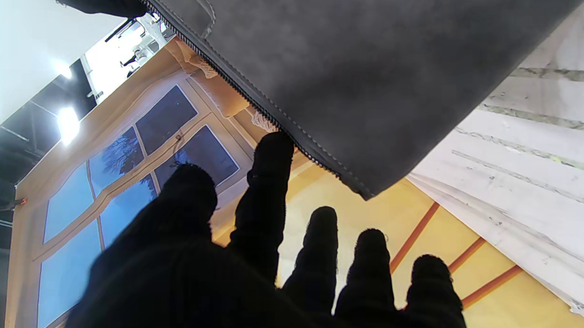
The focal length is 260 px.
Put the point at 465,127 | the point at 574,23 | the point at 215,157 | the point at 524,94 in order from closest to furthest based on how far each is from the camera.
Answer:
the point at 574,23 < the point at 524,94 < the point at 465,127 < the point at 215,157

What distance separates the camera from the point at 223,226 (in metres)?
0.593

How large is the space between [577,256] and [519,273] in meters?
0.161

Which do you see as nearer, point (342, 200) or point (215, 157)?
point (342, 200)

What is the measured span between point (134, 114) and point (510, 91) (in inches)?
42.66

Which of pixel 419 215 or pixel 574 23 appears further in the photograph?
pixel 419 215

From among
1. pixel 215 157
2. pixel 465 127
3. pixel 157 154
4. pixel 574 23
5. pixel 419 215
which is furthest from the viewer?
pixel 157 154

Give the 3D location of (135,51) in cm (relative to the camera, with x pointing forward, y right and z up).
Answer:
(317.3, -194.8, 139.8)

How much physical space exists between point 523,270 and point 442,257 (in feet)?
0.397

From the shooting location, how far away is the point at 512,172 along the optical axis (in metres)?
0.280

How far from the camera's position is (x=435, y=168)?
16.26 inches

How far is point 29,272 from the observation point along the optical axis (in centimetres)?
72.6

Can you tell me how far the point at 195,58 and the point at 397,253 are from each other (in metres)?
0.976

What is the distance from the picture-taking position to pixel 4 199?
2.159 metres

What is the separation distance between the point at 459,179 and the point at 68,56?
1.358 m

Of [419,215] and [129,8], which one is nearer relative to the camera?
[129,8]

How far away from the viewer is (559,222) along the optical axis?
27.6 centimetres

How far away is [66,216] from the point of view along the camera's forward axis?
80.3 cm

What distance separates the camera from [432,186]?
0.467 metres

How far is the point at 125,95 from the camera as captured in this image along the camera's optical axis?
1055 mm

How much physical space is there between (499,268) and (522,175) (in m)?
0.254

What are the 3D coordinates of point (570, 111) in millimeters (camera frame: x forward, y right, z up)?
(184, 199, 37)

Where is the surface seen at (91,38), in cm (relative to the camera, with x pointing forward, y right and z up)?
(102.0, -80.6, 50.4)
